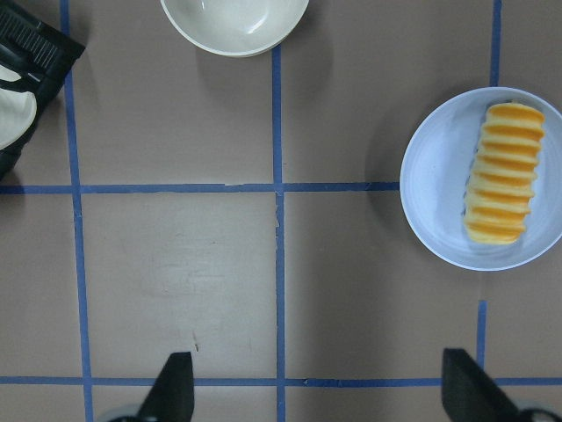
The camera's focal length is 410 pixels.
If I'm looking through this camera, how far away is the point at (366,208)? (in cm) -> 47.5 centimeters
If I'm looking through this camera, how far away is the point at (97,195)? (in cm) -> 48.2 centimeters
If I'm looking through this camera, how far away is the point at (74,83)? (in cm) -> 46.9 centimeters
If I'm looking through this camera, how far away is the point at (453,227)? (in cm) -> 47.1 centimeters
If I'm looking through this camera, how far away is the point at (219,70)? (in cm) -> 46.3 centimeters
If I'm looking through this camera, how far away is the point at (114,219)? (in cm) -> 48.5 centimeters
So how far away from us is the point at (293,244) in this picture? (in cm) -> 48.2 centimeters
